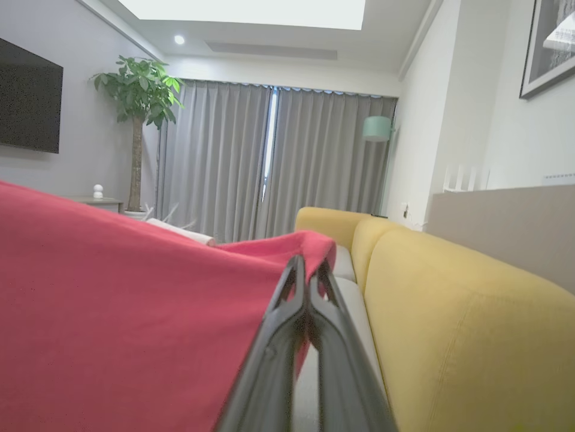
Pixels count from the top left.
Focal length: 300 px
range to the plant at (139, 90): 3.09 m
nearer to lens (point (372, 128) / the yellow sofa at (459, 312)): the yellow sofa at (459, 312)
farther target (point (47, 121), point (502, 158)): point (47, 121)
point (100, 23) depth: 3.00 m
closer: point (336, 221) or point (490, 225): point (490, 225)
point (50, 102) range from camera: 2.48 m
